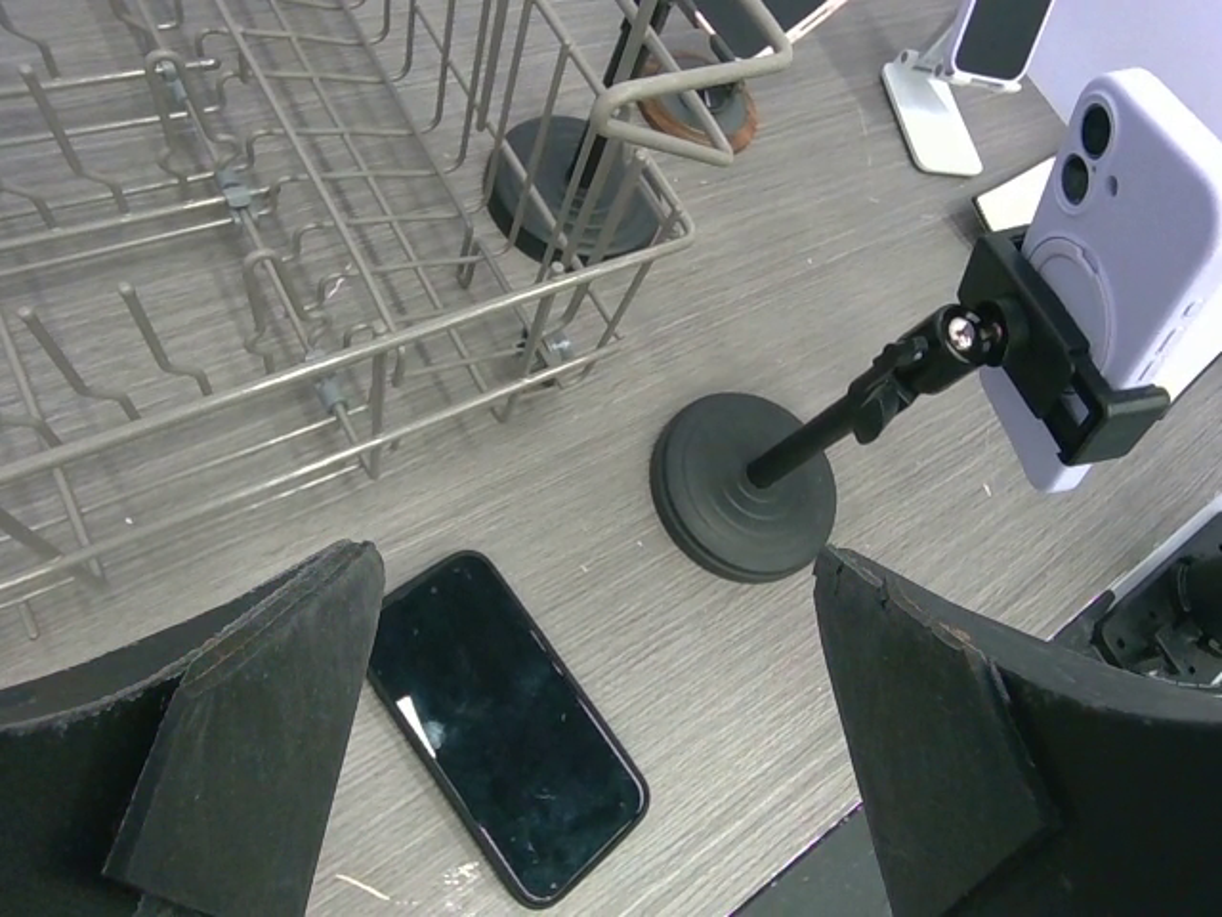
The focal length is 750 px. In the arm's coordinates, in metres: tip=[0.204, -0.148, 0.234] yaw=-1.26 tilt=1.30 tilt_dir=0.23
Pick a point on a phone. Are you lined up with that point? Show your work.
Phone: at (468, 677)
Where the gripper would land, going straight down: (460, 683)
Gap right in the picture ≈ 0.003 m
Gap up in the picture ≈ 0.003 m
Picture right, in the arm's axes = (cos(yaw), sin(yaw)) = (cos(-1.26), sin(-1.26)) = (0.306, -0.952)
Picture up, in the arm's axes = (-sin(yaw), cos(yaw)) = (0.952, 0.306)
Move = gap right × picture right + gap up × picture up = 0.003 × (0.306, -0.952) + 0.003 × (0.952, 0.306) = (0.004, -0.002) m
Goal = tip + move = (0.204, -0.148) + (0.004, -0.002) = (0.208, -0.150) m
Distance to move = √(0.004² + (-0.002)²) = 0.004 m
Lined up (within 0.02 m)? 0.004 < 0.02, so yes
